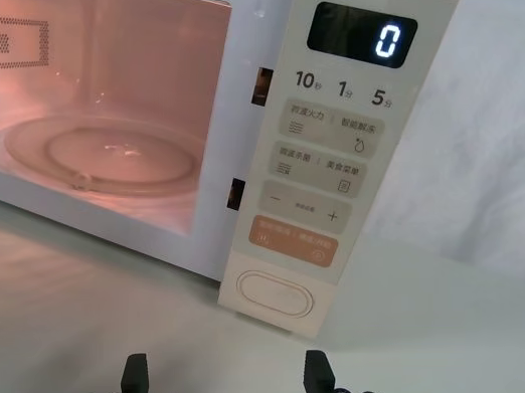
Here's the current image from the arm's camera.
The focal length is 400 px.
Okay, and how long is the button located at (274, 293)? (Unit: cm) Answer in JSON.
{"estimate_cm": 6}
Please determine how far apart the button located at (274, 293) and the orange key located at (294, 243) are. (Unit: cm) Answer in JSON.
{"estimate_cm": 5}
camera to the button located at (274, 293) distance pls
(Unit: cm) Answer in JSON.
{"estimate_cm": 30}
